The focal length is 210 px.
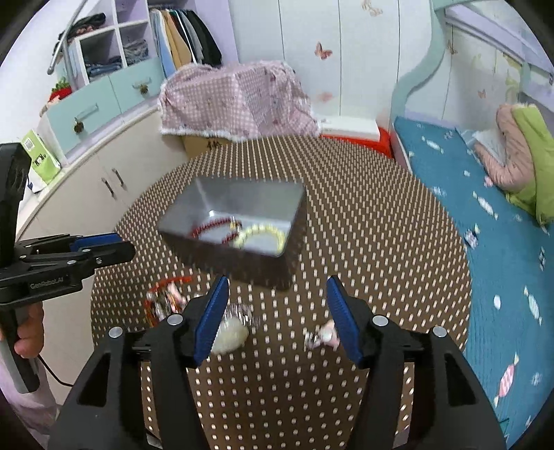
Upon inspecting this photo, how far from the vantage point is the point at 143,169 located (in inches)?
35.62

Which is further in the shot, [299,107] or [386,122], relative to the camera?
[386,122]

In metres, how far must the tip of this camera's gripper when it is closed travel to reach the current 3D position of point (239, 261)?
0.07

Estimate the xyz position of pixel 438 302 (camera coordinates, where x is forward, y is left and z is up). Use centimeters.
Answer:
(17.2, -17.6, -8.3)

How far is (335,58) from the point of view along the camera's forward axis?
1070 millimetres

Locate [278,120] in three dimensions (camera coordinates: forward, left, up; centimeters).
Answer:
(120.0, -1.1, 64.4)

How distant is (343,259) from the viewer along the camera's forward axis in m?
0.23

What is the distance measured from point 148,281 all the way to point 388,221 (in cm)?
32.9

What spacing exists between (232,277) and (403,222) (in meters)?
0.23

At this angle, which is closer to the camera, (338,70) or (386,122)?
(338,70)

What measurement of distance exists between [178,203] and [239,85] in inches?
31.42

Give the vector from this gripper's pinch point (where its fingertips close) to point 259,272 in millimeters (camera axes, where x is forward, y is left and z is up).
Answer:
(64, 17, -7)

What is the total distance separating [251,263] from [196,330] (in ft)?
0.37

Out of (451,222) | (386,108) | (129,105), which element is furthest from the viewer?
(386,108)

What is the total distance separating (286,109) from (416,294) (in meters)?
1.25

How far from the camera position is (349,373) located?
0.482 ft

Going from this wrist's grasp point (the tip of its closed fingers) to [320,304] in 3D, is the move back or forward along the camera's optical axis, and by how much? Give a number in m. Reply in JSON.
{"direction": "forward", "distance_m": 0.070}

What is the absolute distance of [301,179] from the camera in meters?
0.34

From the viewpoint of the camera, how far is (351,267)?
8.76 inches

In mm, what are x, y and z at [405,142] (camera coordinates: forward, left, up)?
(977, -721, 466)

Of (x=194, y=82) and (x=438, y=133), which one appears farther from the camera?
(x=438, y=133)

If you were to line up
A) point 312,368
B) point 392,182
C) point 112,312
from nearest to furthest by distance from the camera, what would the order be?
1. point 312,368
2. point 112,312
3. point 392,182

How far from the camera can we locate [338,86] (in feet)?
4.01

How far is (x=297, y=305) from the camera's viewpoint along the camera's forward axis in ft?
0.66

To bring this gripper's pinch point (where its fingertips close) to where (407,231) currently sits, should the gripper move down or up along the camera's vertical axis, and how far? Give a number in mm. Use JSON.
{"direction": "up", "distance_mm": 29}

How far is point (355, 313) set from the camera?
8.1 centimetres

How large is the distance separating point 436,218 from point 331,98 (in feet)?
4.59
